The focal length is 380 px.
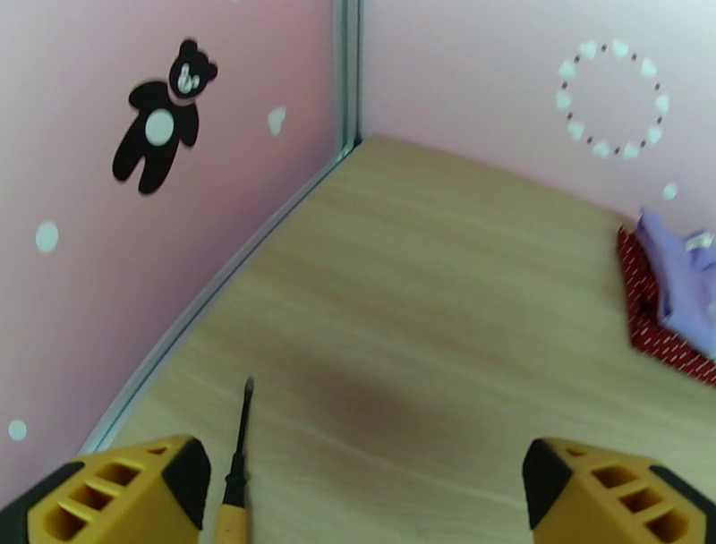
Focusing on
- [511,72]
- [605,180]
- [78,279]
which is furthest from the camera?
[605,180]

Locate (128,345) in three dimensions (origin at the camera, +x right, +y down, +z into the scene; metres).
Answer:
(-0.230, 0.064, 0.309)

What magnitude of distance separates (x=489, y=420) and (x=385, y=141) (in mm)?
420

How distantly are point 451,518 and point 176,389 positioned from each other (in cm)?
23.4

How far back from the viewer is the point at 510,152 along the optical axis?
48.4 centimetres

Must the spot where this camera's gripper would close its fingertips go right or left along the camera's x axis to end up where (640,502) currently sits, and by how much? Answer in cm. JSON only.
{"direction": "right", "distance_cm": 6.1}

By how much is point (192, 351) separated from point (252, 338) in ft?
0.184

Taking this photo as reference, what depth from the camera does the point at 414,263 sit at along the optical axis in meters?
0.367

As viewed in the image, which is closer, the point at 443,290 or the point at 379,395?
the point at 379,395

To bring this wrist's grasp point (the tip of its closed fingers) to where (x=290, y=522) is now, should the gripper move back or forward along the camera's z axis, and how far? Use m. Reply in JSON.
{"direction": "forward", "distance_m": 0.118}

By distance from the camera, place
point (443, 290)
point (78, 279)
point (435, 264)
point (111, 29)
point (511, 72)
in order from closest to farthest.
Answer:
1. point (111, 29)
2. point (78, 279)
3. point (443, 290)
4. point (435, 264)
5. point (511, 72)

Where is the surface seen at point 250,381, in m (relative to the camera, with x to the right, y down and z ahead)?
(-0.089, 0.080, 0.280)

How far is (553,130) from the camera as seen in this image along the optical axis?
42.9cm

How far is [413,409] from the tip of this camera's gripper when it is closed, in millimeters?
187

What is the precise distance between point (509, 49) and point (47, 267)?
21.55 inches

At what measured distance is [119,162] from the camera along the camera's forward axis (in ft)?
0.806

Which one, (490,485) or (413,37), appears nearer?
(490,485)

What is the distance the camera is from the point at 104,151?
0.743 feet

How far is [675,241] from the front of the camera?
1.021 ft

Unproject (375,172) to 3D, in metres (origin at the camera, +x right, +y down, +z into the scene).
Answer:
(0.017, -0.140, 0.476)

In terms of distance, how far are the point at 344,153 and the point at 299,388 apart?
0.409 metres

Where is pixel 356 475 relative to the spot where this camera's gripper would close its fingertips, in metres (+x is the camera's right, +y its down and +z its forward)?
(-0.006, 0.086, 0.143)

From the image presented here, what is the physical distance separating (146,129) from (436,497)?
36.5 cm

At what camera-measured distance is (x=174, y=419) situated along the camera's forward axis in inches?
10.01

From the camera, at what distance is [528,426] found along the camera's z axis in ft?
0.833

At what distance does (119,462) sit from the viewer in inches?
2.67
